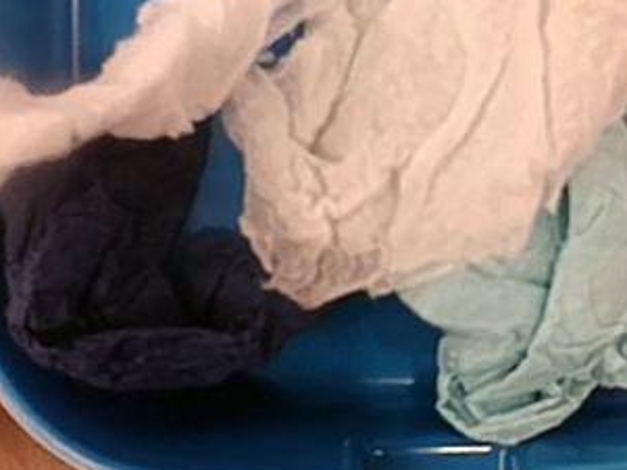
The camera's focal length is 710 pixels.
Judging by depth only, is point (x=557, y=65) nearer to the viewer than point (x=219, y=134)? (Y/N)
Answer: Y
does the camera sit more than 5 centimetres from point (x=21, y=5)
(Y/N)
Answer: Y
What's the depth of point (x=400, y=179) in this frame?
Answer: 7.4 centimetres
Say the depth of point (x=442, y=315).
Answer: 7.6 centimetres
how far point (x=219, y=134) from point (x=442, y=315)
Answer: 3.7 centimetres
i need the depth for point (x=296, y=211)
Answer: 7.8 centimetres
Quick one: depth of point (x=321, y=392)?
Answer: 9.4 centimetres
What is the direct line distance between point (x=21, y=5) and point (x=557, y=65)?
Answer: 6.7 centimetres
